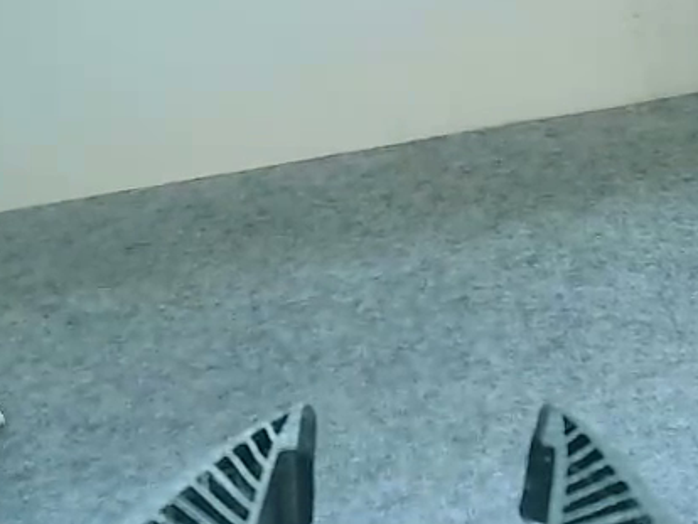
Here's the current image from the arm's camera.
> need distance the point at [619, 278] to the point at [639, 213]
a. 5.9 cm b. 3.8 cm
a
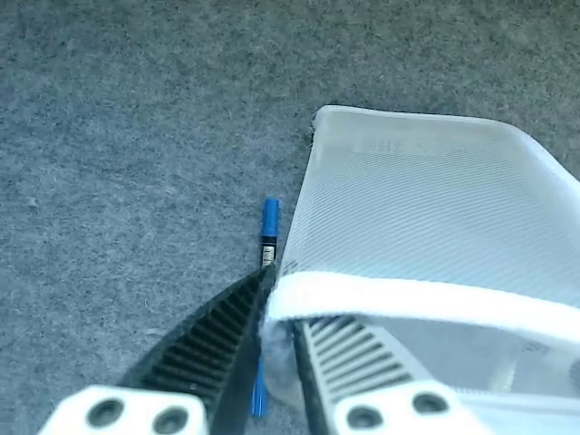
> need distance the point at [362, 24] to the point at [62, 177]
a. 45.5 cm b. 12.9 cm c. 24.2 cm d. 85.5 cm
c
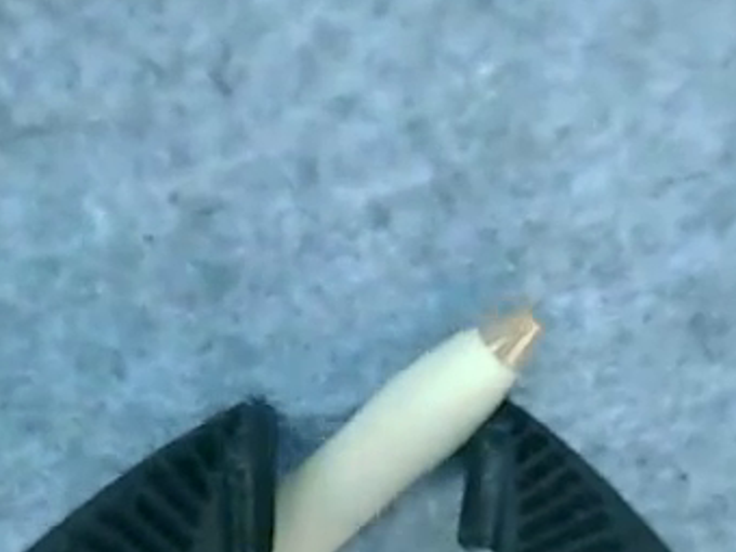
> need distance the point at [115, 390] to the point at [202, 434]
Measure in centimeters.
1.2 cm
